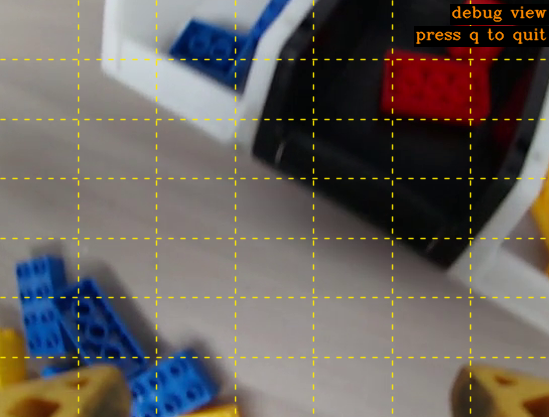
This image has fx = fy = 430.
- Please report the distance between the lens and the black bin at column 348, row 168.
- Around 20.0 cm.
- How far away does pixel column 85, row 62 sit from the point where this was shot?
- It's 28.7 cm away.
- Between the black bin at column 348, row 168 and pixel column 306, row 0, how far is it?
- Straight line: 8.4 cm.
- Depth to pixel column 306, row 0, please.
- Roughly 18.4 cm from the viewpoint.
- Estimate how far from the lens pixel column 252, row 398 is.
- Estimated at 22.7 cm.
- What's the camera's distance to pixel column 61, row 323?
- 22.8 cm from the camera.
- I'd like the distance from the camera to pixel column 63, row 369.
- That's 22.3 cm.
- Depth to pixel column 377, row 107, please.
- Approximately 24.7 cm.
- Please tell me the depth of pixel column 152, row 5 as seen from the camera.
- Somewhere near 24.2 cm.
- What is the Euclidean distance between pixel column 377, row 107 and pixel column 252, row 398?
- About 18.9 cm, straight-line.
